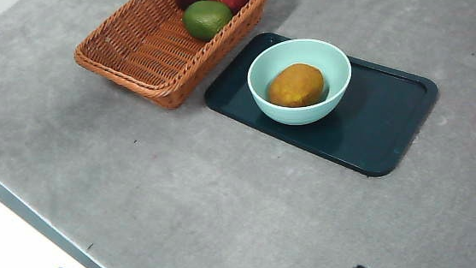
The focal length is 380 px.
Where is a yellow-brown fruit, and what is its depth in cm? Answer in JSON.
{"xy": [295, 85], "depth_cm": 46.0}
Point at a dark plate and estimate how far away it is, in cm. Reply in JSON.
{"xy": [385, 128], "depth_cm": 46.0}
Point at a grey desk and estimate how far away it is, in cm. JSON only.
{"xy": [211, 239], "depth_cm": 42.6}
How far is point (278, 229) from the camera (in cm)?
41.9
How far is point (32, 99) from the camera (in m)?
0.613
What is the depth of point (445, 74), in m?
0.490
